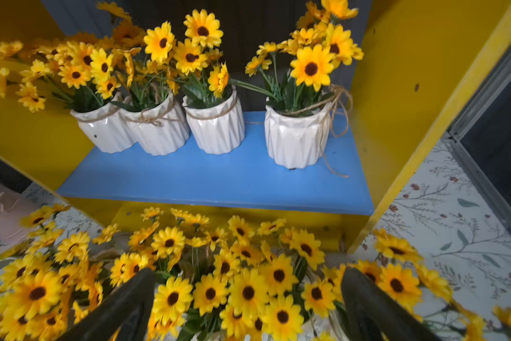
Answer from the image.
* **fingertips → the white ribbed pot at (220, 132):** 23 cm.
* **alignment offset from the tool axis to the sunflower at (283, 318):** 3 cm right, 12 cm down.
* **the sunflower at (283, 318) camera distance:** 19 cm.
* **jaw tip to the blue board at (237, 179) distance:** 20 cm.
